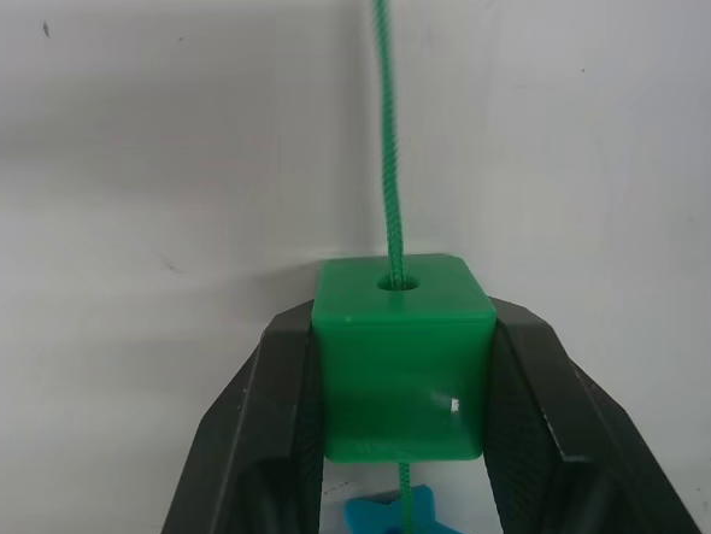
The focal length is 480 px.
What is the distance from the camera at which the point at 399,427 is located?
8.0 centimetres

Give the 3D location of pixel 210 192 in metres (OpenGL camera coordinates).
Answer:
(-0.027, 0.014, -0.088)

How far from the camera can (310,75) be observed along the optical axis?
0.08 m

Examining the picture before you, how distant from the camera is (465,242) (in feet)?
0.30

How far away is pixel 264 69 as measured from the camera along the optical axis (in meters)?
0.08

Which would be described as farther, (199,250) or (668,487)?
(199,250)

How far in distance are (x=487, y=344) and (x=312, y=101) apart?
50 millimetres

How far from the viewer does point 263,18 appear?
0.253ft

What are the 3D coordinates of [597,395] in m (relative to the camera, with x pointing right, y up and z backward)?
(0.033, -0.017, -0.064)

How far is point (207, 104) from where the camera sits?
3.23 inches

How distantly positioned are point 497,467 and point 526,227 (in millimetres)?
45

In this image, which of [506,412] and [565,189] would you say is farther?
[565,189]

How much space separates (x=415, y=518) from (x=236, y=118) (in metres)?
0.09

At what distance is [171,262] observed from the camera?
3.65 inches

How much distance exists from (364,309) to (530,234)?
0.129 feet

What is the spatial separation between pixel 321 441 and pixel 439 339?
0.03 meters

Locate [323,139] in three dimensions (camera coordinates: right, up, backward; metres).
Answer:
(-0.006, 0.023, -0.085)

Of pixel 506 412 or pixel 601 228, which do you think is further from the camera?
pixel 601 228

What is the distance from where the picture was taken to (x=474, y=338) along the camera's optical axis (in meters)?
0.07

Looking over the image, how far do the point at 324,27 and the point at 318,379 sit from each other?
5.7 cm

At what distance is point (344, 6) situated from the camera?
0.251 ft
